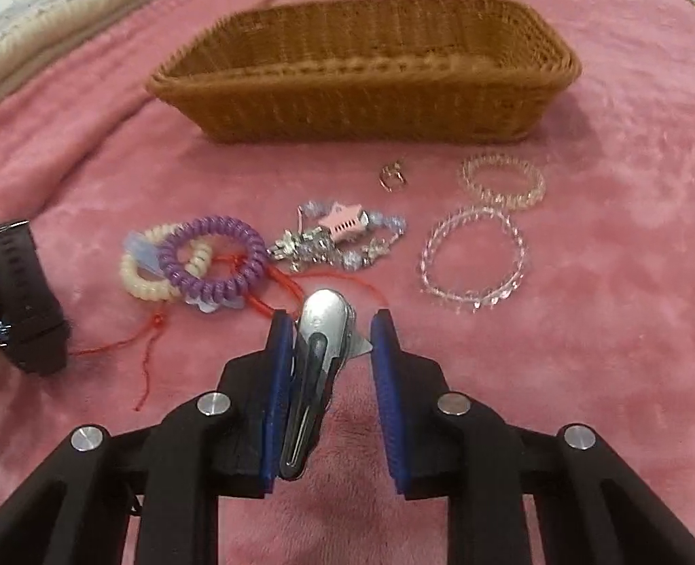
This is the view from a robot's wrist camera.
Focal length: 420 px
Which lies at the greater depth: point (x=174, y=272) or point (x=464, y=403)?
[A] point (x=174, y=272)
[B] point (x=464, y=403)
A
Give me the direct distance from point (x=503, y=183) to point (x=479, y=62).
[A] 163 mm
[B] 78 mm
A
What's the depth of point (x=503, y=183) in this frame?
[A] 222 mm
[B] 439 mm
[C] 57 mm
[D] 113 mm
A
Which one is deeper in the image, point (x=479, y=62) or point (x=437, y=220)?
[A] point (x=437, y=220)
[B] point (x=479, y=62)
B
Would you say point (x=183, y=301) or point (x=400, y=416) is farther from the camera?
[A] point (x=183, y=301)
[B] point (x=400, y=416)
A
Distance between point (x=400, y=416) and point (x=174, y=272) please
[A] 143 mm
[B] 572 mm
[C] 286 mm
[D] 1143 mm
A
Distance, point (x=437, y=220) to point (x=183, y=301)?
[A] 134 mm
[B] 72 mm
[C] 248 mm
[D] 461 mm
A
